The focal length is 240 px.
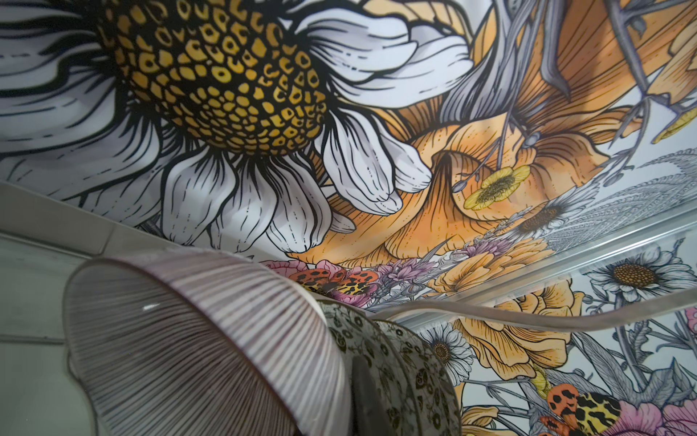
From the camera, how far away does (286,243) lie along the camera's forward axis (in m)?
0.253

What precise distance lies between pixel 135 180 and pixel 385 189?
0.599ft

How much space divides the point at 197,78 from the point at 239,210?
96 millimetres

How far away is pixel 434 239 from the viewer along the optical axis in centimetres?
31.6

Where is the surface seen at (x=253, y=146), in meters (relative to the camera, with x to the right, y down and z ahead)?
(-0.056, -0.051, 0.157)

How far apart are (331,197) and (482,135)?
0.130m

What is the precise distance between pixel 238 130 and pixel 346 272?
231mm

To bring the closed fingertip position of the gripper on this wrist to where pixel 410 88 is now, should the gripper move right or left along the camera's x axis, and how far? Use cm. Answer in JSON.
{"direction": "right", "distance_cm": 4.3}

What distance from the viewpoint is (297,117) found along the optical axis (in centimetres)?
14.8

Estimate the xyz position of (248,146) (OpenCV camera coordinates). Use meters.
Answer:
(-0.060, -0.051, 0.156)

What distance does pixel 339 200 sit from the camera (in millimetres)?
215

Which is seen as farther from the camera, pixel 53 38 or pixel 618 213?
pixel 618 213

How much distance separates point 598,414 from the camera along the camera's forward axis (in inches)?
15.62

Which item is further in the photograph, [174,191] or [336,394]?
[174,191]

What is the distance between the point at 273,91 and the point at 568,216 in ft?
1.411

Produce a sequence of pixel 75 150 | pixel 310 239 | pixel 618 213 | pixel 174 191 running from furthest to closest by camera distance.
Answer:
pixel 618 213, pixel 310 239, pixel 174 191, pixel 75 150

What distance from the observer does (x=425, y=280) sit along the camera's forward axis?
437 mm

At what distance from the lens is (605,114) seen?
20.7 cm

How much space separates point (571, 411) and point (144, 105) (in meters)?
0.669

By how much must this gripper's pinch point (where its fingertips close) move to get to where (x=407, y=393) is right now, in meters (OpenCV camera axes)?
(0.033, 0.022, 0.022)

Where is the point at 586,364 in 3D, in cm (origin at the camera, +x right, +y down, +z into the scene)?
(42.7, 21.8, 42.4)

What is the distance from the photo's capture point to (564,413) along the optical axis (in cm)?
41.7

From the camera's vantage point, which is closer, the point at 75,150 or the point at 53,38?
the point at 53,38

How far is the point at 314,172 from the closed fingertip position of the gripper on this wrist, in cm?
13.0

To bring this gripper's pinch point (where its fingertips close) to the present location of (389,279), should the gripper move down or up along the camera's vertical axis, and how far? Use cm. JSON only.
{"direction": "down", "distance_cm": 2.4}

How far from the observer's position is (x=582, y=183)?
0.951 feet

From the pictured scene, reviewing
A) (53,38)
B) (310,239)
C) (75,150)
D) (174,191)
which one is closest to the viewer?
(53,38)
